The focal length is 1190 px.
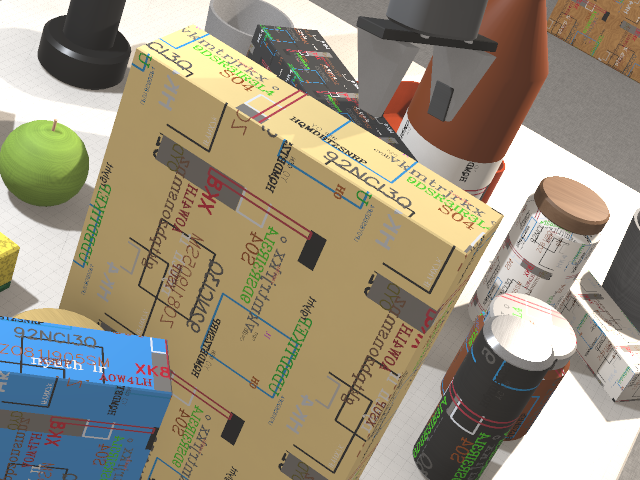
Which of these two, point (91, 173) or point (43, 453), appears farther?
point (91, 173)

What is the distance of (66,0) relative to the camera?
4.059 ft

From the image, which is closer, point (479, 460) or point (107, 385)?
point (107, 385)

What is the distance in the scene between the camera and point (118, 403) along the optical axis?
58.0cm

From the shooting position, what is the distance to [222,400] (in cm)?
68.2

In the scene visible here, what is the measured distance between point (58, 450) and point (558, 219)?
495 millimetres

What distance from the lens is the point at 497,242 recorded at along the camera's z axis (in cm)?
116.0

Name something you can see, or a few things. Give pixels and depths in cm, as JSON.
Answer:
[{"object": "jar", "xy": [545, 245], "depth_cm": 96.1}, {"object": "box", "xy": [267, 264], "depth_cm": 62.9}]

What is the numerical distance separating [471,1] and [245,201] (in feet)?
0.557

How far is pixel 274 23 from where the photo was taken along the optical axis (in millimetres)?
1137

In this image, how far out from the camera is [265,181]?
0.608 metres

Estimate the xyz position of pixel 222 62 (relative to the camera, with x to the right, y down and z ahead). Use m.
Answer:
(-0.052, -0.095, 0.633)

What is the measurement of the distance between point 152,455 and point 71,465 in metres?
0.129

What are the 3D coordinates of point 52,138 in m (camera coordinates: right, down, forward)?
(-0.208, -0.079, 0.922)

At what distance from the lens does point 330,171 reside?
0.587m

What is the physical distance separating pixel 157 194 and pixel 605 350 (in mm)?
523

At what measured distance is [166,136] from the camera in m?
0.627

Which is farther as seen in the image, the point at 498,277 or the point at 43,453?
the point at 498,277
